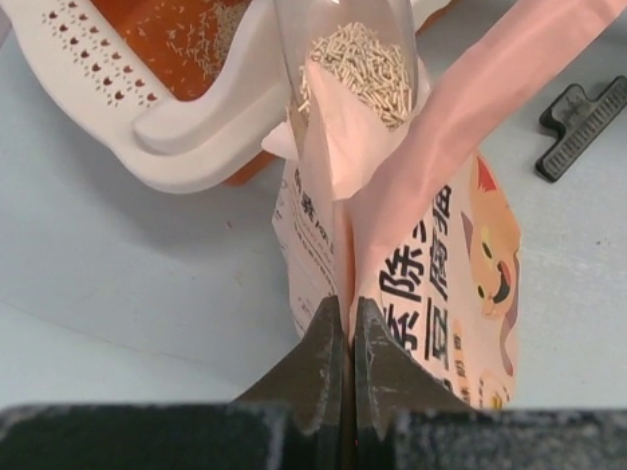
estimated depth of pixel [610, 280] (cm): 36.7
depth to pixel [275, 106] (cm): 33.8
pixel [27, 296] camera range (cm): 47.6
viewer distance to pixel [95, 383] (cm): 44.0
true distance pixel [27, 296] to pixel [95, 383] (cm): 10.5
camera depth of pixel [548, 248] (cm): 38.3
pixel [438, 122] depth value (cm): 10.7
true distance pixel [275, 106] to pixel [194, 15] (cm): 22.5
